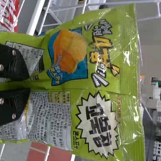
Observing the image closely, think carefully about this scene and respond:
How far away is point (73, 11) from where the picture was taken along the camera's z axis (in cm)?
191.2

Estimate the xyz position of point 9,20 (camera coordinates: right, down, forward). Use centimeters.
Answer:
(-10.9, -9.3, 25.1)

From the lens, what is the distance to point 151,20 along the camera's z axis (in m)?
1.360

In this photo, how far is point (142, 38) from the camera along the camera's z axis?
4.557 feet

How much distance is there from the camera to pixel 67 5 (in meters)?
1.788

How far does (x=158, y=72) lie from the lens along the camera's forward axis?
171.9 centimetres

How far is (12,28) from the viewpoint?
0.256 meters

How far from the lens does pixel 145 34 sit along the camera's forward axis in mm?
1376

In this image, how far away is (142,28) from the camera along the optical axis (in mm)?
1392

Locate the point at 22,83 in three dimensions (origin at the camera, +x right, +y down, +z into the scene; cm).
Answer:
(-7.7, 0.4, 21.4)

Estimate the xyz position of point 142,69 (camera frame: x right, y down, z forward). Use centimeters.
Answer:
(68.4, -12.1, 175.0)

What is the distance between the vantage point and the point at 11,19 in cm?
25.2
